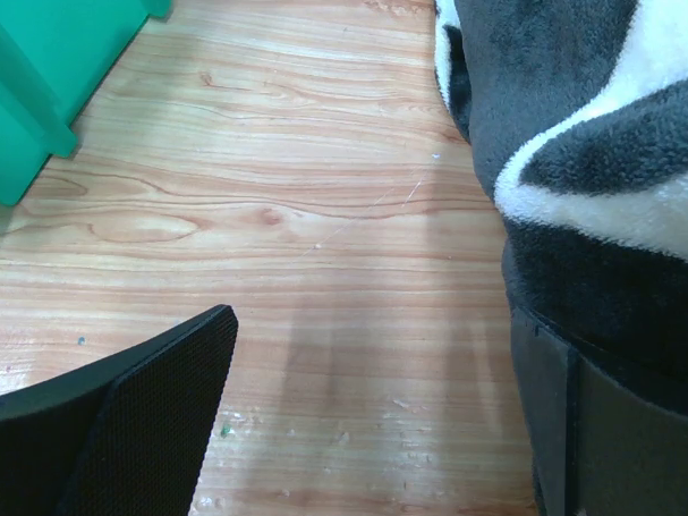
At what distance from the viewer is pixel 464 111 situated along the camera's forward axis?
0.227m

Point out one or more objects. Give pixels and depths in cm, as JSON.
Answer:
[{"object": "blanket", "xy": [686, 159], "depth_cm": 7.7}]

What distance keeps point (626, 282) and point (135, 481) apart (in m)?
0.107

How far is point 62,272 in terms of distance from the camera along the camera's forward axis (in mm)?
206

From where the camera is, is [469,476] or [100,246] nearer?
[469,476]

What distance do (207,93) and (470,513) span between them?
216 millimetres

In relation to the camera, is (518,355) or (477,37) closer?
(518,355)

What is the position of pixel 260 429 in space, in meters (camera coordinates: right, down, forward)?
(-0.030, 0.063, 0.182)

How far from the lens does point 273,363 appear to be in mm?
192

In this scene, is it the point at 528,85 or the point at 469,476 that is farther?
the point at 469,476

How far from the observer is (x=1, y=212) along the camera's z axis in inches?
8.53

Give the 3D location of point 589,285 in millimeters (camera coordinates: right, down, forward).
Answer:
(59, 7, 112)

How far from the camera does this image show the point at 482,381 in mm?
188

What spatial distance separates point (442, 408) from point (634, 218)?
116 mm

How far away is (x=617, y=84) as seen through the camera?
4.01 inches

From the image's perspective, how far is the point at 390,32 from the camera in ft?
0.850

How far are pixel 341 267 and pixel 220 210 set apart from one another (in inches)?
2.32

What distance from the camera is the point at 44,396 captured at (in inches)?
3.34
